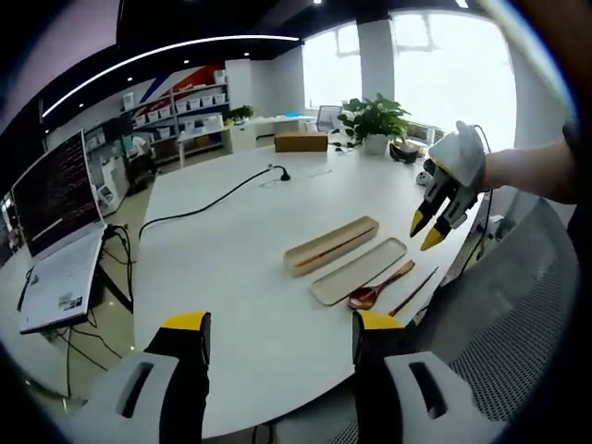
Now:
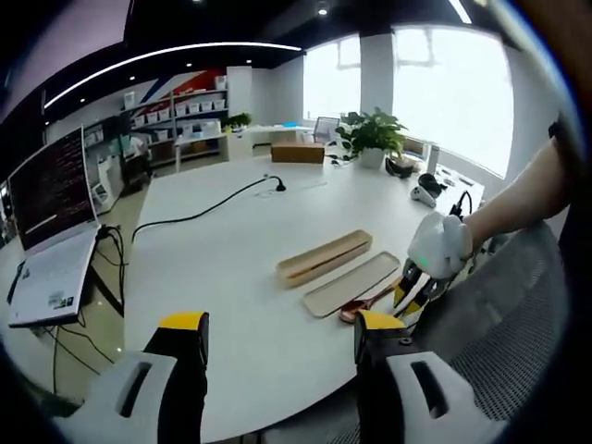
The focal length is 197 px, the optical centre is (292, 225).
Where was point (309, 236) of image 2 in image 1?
[315, 224]
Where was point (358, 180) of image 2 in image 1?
[363, 167]
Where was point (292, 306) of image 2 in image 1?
[300, 295]
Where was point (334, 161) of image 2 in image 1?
[338, 148]
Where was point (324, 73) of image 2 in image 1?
[323, 62]
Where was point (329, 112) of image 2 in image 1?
[331, 100]
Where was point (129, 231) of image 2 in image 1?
[135, 229]
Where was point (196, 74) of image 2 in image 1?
[194, 70]
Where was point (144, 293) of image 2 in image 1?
[152, 289]
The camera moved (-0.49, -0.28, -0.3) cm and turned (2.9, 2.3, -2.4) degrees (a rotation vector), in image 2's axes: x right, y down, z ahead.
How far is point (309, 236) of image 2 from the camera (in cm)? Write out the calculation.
Match in image 1: (315, 224)
Lens distortion: small
With the camera's turn undone = (315, 224) rotated by (-2.9, -2.3, 2.4) degrees = (307, 235)
Parallax in x = 307 - 309 = -2 px, too small to triangulate
Depth by eye ≈ 47.2 cm
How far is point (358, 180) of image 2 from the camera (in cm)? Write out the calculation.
Match in image 1: (363, 167)
Lens distortion: small
With the camera's turn undone = (363, 167) rotated by (-2.9, -2.3, 2.4) degrees = (355, 181)
Parallax in x = 355 - 358 = -3 px, too small to triangulate
Depth by eye ≈ 79.6 cm
